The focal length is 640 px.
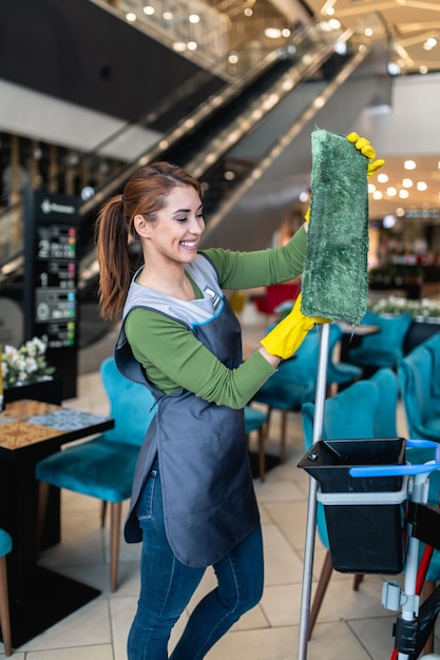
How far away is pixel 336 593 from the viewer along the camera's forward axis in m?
2.84

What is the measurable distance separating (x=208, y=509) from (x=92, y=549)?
1.81 meters

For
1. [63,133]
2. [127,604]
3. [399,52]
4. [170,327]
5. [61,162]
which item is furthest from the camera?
[61,162]

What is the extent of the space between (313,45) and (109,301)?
1052 centimetres

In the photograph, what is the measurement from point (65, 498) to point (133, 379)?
2478mm

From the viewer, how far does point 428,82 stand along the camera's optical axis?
5246mm

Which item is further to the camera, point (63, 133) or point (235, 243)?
point (63, 133)

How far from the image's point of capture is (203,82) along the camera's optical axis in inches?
453

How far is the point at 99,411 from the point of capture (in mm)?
5711

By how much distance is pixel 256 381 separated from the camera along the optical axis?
1.44 m

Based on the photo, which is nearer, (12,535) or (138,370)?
(138,370)

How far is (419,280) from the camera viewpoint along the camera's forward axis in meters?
15.3

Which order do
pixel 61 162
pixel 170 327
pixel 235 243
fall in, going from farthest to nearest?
1. pixel 61 162
2. pixel 235 243
3. pixel 170 327

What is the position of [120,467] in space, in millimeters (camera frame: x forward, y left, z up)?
(2885, 444, -616)

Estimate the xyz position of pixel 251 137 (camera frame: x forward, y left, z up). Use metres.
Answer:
(8.92, -0.44, 2.67)

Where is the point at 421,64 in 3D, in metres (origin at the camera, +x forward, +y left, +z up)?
(4.65, -1.45, 1.91)

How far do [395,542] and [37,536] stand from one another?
2.14 m

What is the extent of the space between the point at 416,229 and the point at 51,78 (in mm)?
20473

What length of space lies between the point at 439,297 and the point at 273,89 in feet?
36.7

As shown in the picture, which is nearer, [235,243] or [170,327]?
[170,327]

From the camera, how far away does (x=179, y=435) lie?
1587 millimetres

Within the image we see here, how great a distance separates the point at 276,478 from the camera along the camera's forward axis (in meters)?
4.30

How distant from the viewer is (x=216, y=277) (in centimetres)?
182
